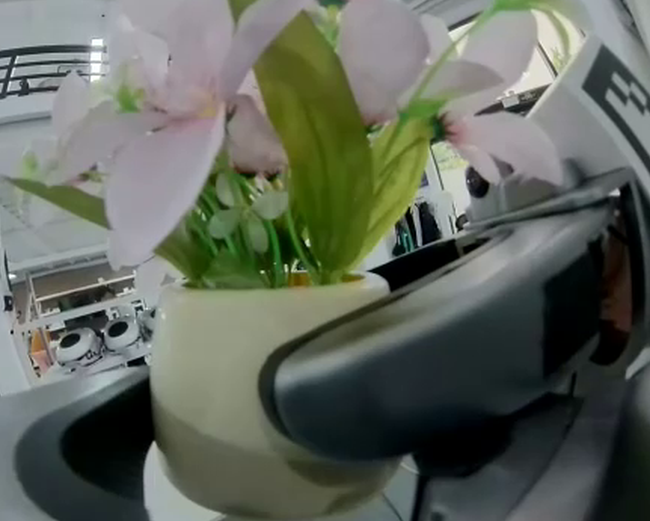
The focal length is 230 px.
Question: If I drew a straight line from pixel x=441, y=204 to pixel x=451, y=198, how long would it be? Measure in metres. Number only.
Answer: 0.23

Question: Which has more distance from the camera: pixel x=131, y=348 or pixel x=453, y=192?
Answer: pixel x=453, y=192

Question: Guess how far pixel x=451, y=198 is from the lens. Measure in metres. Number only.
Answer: 3.72

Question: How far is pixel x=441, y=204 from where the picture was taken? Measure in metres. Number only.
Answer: 3.74

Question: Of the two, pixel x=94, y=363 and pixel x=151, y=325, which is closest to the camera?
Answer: pixel x=94, y=363

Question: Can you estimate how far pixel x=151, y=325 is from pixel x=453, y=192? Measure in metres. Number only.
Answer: 4.74

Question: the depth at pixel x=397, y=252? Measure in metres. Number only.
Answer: 4.19

